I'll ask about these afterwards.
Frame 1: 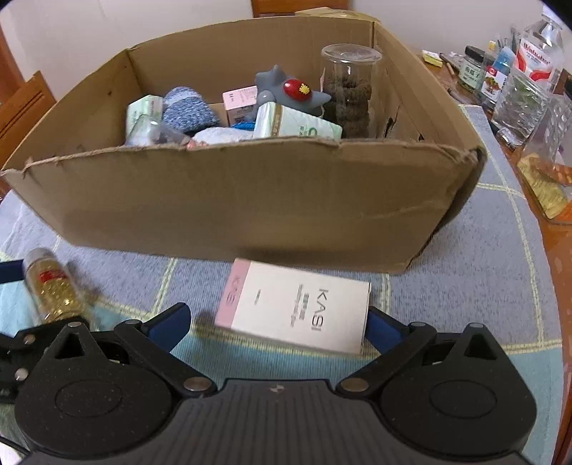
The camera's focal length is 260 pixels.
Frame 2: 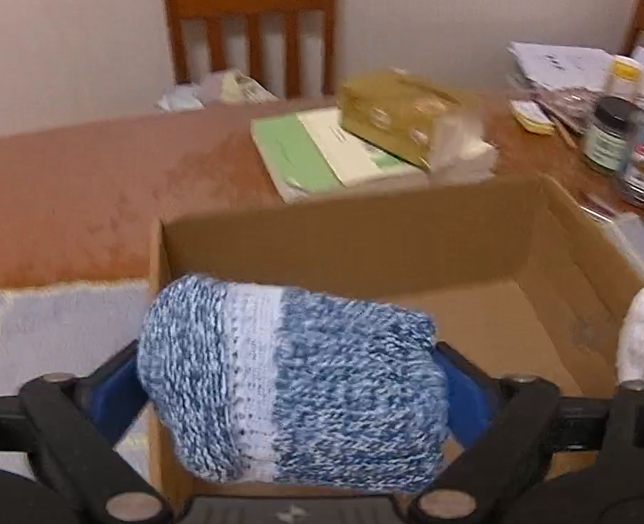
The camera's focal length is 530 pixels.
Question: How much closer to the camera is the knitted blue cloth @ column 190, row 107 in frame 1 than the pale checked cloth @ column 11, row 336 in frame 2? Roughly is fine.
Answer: 0.15 meters

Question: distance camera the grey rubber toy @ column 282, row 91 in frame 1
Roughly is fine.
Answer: 0.17 meters

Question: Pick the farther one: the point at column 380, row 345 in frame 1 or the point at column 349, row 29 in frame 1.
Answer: the point at column 349, row 29 in frame 1

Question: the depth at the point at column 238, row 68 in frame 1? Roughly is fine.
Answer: 0.24 meters

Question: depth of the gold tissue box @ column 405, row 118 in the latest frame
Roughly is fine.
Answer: 0.50 meters

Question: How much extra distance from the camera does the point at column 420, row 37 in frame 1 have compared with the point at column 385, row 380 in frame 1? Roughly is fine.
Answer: 0.68 meters

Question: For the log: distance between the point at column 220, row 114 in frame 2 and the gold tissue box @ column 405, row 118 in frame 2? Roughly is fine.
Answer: 0.26 meters

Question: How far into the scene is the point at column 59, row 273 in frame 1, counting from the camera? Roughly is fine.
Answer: 0.14 meters

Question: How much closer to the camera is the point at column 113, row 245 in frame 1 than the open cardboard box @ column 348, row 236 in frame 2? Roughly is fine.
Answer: 0.19 meters

